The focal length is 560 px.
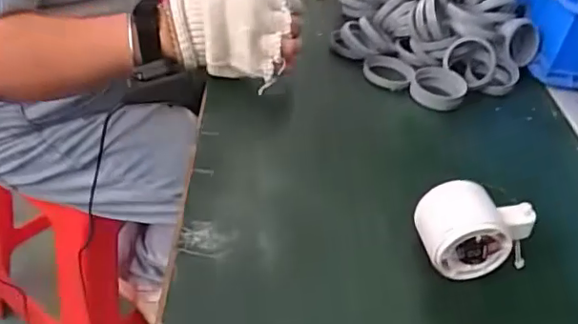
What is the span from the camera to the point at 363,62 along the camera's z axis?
0.651 metres

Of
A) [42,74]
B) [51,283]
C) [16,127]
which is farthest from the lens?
[51,283]

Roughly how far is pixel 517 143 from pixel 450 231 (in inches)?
9.21

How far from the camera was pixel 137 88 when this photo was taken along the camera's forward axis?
0.538m

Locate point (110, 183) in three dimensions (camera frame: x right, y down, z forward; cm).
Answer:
(-23.4, 2.8, 72.8)

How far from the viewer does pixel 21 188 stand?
0.754 metres

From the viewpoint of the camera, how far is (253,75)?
560 millimetres

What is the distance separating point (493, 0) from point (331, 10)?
0.212 m

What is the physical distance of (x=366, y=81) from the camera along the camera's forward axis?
25.00 inches

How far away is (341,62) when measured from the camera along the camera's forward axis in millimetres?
658

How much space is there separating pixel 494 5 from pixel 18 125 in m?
0.609

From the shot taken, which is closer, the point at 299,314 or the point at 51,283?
the point at 299,314

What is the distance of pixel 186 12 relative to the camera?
0.551 m

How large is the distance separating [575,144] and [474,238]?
0.867ft

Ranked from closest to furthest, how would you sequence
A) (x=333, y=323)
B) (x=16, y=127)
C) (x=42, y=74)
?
(x=333, y=323) → (x=42, y=74) → (x=16, y=127)

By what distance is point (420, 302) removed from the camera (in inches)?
17.39

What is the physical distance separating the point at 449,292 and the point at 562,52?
387 mm

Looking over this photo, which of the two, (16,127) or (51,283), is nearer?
(16,127)

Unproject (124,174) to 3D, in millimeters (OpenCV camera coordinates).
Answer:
(-213, 17, 718)

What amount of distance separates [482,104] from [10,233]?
104.1 centimetres

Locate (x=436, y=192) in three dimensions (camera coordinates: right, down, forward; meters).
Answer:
(0.111, 0.023, 0.419)

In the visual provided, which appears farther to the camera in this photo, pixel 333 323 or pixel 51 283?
pixel 51 283

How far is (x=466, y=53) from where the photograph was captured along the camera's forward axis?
67.3 centimetres
